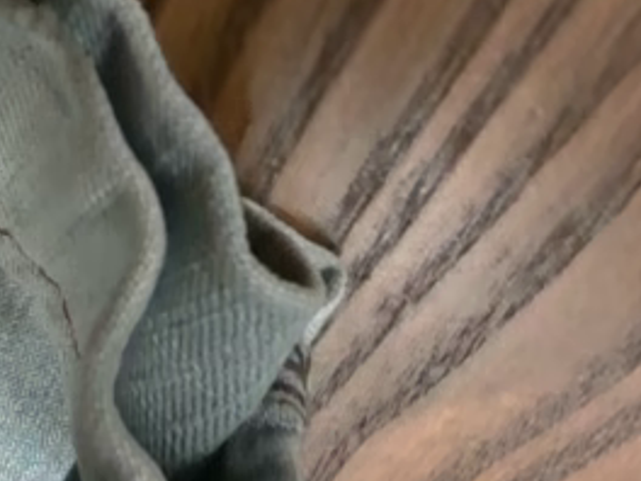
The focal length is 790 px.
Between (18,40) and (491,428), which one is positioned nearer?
(18,40)

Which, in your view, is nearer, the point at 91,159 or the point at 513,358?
the point at 91,159

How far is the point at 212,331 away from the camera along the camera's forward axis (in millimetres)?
74

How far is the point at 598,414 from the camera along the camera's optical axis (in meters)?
0.10

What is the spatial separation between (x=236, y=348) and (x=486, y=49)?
35mm

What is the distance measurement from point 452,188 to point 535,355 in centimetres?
2.6

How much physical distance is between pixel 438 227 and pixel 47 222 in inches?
1.48

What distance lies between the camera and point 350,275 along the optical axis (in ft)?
0.27

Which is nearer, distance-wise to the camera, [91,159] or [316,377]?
[91,159]

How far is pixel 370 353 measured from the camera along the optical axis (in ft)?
0.30

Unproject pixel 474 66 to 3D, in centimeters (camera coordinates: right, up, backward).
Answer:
(1.3, 1.5, -6.9)

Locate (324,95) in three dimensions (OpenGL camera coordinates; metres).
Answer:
(0.000, 0.013, -0.069)

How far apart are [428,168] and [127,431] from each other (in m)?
0.04

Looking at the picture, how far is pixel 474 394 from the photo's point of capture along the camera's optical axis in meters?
0.10

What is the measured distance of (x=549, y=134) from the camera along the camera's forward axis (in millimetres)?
75

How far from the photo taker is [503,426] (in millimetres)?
100

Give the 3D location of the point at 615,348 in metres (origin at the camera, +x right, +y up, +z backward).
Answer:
(0.031, -0.011, -0.093)

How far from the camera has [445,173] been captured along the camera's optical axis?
76 mm

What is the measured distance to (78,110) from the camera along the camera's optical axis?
0.06 m
